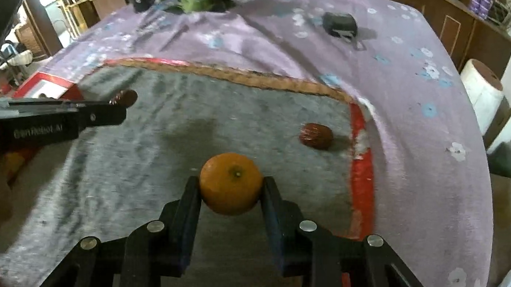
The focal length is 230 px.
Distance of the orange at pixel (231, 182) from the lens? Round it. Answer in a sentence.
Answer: That's 0.10 m.
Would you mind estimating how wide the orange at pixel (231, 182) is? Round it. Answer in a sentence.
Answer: I'd say 0.03 m.
